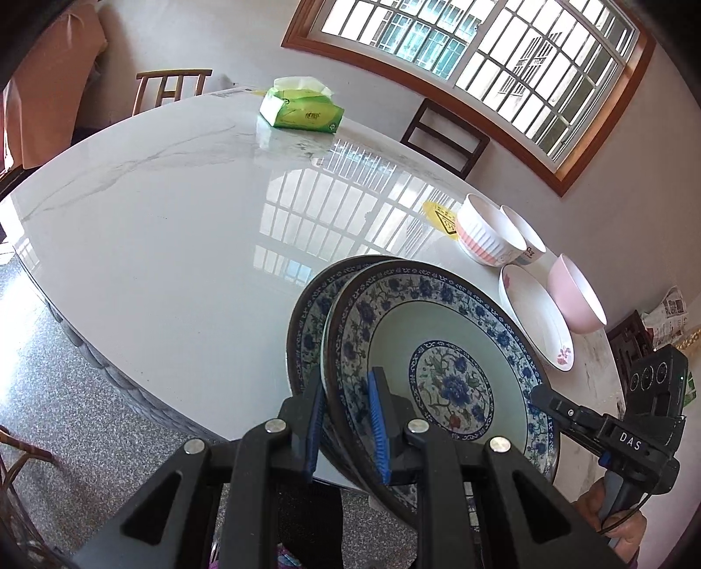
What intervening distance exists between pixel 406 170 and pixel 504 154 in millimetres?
882

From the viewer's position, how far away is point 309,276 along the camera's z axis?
8.41 inches

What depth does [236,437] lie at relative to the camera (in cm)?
12.7

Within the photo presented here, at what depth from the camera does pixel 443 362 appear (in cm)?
18.0

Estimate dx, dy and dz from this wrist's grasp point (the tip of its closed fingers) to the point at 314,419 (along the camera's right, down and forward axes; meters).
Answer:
(-0.011, 0.006, -0.043)

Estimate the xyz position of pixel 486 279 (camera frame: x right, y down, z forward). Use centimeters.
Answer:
(19.3, -3.2, 33.0)

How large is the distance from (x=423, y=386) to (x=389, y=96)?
1189 mm

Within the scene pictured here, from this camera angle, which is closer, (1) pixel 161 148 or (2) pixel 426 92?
(1) pixel 161 148

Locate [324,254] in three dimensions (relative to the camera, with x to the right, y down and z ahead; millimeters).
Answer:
(-18, -43, 236)

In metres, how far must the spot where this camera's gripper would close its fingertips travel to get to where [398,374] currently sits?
0.043

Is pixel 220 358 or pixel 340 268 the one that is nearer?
pixel 220 358

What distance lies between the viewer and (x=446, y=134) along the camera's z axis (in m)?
0.953

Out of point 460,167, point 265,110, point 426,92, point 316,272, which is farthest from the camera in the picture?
point 460,167

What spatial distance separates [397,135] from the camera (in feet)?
3.327

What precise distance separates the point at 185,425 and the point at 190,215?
0.176m

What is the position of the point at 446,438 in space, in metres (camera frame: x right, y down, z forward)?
(0.031, 0.042, 0.072)

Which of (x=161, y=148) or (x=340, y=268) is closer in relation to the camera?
(x=340, y=268)

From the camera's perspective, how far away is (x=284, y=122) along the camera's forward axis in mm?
375

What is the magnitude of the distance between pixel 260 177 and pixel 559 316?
1.517 ft

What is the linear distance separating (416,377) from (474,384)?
0.177 feet

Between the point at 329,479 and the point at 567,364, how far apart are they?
329 millimetres

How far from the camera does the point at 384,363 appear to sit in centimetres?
15.8

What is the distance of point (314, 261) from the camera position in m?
0.226

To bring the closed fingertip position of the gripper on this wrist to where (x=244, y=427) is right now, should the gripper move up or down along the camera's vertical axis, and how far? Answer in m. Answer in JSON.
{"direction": "down", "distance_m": 0.035}

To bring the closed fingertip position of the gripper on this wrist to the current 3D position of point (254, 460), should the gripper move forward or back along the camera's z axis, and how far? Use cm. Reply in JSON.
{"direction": "back", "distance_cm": 6.8}

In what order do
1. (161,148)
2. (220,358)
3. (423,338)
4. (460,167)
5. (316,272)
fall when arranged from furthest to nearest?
(460,167), (161,148), (316,272), (423,338), (220,358)

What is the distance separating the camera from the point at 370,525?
0.646 m
